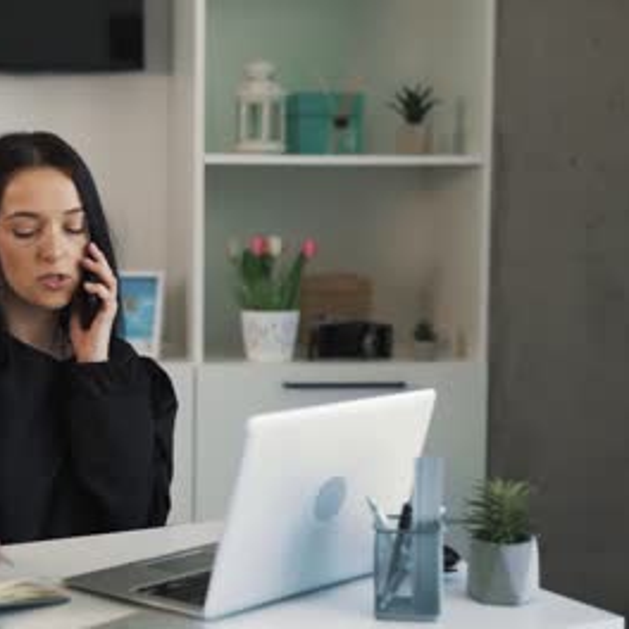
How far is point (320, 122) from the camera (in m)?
4.188
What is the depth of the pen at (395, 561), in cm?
192.0
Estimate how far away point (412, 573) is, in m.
1.915
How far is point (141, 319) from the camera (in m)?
4.051
